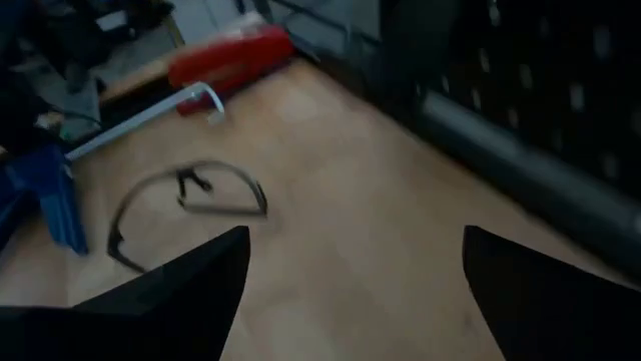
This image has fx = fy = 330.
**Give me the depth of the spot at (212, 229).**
0.300 m.

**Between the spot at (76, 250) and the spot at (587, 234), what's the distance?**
0.418 m.

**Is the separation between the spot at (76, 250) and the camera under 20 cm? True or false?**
False.

